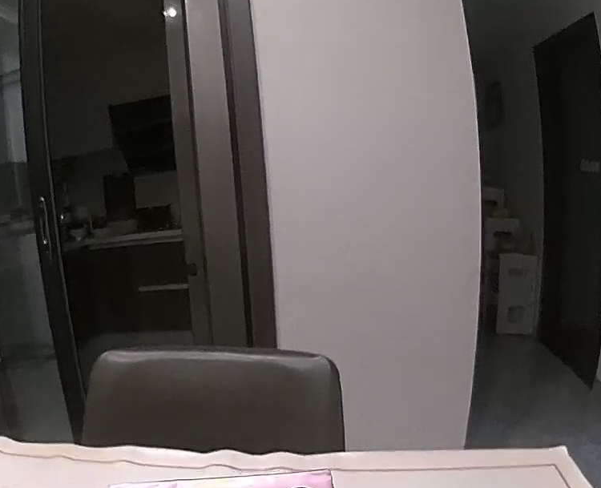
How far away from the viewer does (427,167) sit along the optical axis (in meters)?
1.317

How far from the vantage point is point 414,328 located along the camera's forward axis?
1.371 m

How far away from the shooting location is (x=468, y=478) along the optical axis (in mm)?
498

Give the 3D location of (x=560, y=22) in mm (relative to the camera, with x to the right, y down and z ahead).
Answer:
(1625, -1485, 2569)

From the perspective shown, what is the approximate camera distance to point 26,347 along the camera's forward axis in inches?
62.49

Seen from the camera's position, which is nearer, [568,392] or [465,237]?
[465,237]

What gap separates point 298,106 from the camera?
131.9 cm

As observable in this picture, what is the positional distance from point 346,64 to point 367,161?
275mm

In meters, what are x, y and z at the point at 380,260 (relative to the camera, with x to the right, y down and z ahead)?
(0.218, 0.038, 1.353)

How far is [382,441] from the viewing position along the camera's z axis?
142.2 centimetres

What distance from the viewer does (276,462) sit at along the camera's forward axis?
543mm

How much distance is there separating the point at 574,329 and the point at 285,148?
7.648ft

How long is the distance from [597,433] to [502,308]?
1394mm

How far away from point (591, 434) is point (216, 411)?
205.2 centimetres

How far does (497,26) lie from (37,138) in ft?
10.226

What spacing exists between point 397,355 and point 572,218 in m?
2.084

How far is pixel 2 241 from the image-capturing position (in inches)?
60.35

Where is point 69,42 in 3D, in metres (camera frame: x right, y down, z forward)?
(-1.574, -1.592, 3.169)

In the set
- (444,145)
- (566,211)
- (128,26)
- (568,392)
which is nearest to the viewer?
(444,145)

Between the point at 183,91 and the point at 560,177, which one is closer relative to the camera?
the point at 183,91

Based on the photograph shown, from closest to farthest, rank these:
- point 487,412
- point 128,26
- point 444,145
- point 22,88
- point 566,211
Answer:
point 444,145 → point 22,88 → point 487,412 → point 566,211 → point 128,26

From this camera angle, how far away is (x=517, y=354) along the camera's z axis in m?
2.986

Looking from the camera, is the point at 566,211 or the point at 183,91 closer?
the point at 183,91
